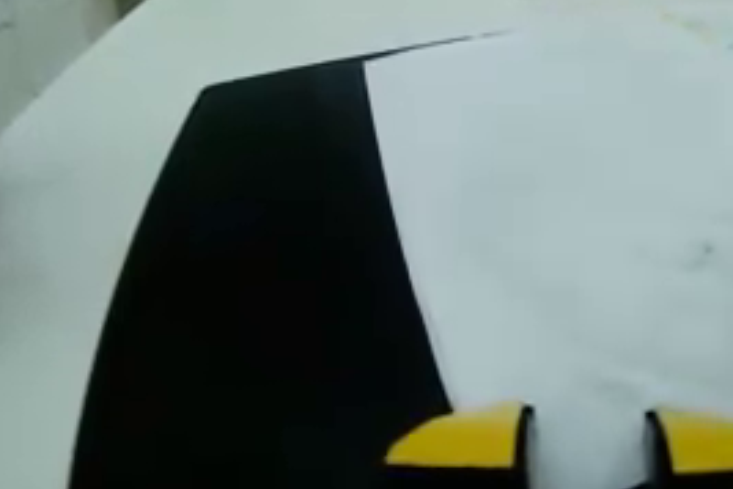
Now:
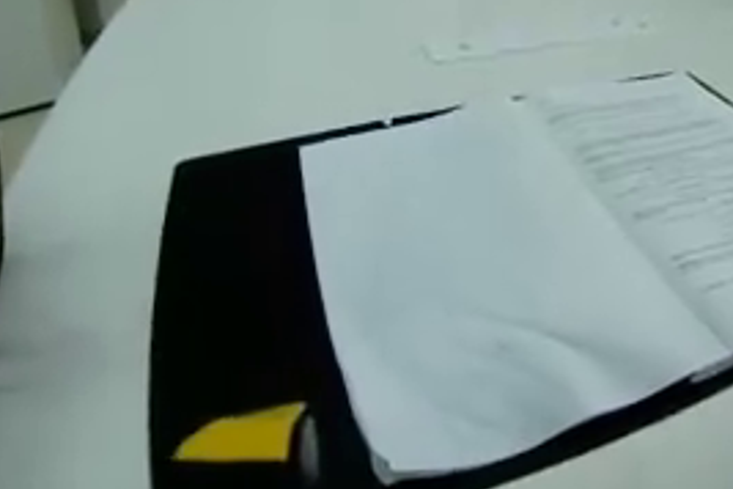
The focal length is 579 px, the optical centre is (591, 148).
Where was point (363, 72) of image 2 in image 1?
[440, 6]
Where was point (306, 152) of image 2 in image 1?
[372, 66]
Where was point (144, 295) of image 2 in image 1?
[126, 221]
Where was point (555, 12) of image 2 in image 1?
out of view
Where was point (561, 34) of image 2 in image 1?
out of view
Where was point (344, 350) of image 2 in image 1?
[423, 278]
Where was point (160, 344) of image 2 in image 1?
[131, 280]
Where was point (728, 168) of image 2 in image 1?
out of view
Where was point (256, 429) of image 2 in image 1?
on the gripper
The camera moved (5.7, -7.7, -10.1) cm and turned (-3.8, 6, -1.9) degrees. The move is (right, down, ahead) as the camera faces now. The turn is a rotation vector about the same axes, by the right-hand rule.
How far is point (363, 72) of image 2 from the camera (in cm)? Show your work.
Match in image 1: (440, 6)
Lens distortion: too large to triangulate
Depth ≈ 53.2 cm
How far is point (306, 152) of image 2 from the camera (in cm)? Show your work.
Match in image 1: (372, 66)
Lens distortion: too large to triangulate
Depth ≈ 40.9 cm
